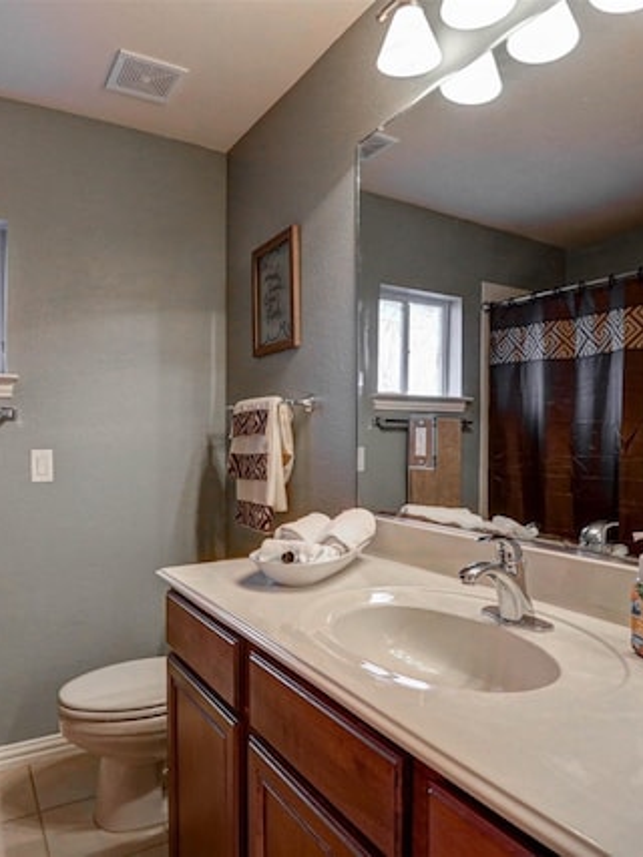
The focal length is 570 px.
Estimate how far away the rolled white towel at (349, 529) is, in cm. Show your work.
Opposite edges: (326, 530), (376, 529)
Real span: about 13.1 cm
Apparent span = sqrt((376 - 326)^2 + (530 - 529)^2) = 50 px
Depth = focal length * real span / apparent span = 570 * 13.1 / 50 = 149.3 cm
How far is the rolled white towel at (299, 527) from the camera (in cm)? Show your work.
Opposite edges: (275, 530), (325, 536)
Real span: about 13.2 cm
Apparent span = sqrt((325 - 275)^2 + (536 - 530)^2) = 50 px
Depth = focal length * real span / apparent span = 570 * 13.2 / 50 = 150.5 cm
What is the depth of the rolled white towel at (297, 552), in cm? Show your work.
Opposite edges: (256, 550), (341, 554)
Real span: about 20.0 cm
Apparent span = sqrt((341 - 256)^2 + (554 - 550)^2) = 85 px
Depth = focal length * real span / apparent span = 570 * 20.0 / 85 = 134.1 cm
